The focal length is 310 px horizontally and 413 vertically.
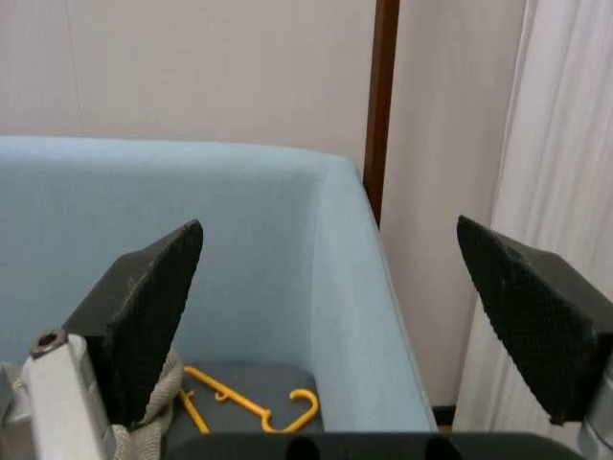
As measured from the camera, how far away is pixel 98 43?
2.011ft

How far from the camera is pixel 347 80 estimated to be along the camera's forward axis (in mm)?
668

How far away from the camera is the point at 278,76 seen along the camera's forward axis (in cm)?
64.7
